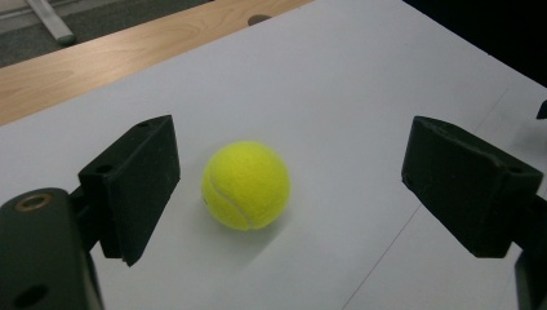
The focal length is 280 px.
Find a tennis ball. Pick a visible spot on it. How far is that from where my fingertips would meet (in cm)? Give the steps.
Where the fingertips would meet: pixel (285, 142), depth ~ 10.8 cm
Tennis ball: pixel (247, 186), depth ~ 18.3 cm
Ahead = object depth - fingertip depth = 18.3 - 10.8 = 7.5 cm
Right of the fingertips ~ -2.2 cm
Down from the fingertips ~ 2.5 cm
Total distance = sqrt(ahead**2 + right**2 + down**2) = sqrt(7.5**2 + (-2.2)**2 + 2.5**2) = 8.2 cm
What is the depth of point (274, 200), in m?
0.191
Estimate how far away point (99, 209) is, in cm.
6.7
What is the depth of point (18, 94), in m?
0.286
